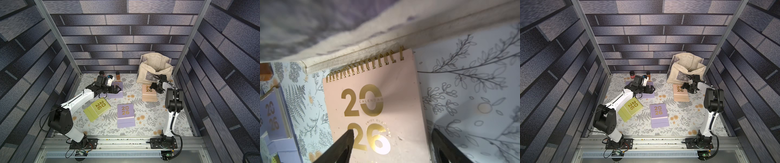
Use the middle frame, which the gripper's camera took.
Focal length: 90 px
Prompt: In the gripper's frame of reference, is the peach calendar at (386, 79) up or down from the jaws' axis, and how much?
Response: 46 mm up relative to the gripper axis.

Prompt: For alignment with the peach calendar at (386, 79), what lateral step should the arm take?
Response: Close to 6 mm to the left.

Prompt: how far ahead along the gripper direction is the peach calendar at (386, 79)
Response: The peach calendar at (386, 79): 28 mm.

